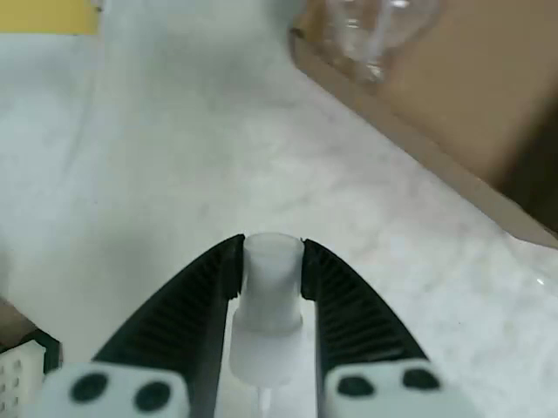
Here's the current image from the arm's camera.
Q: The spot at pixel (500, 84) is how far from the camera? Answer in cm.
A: Depth: 22.7 centimetres.
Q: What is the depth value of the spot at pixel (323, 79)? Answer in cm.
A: Roughly 21.0 centimetres from the viewpoint.
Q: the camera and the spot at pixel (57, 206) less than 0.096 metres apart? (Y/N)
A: N
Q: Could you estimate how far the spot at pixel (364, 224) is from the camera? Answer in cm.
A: The camera is 23.0 centimetres from the spot at pixel (364, 224).
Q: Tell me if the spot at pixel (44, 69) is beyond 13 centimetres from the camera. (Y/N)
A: Y
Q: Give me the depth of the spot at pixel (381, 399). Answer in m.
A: Maybe 0.073 metres.
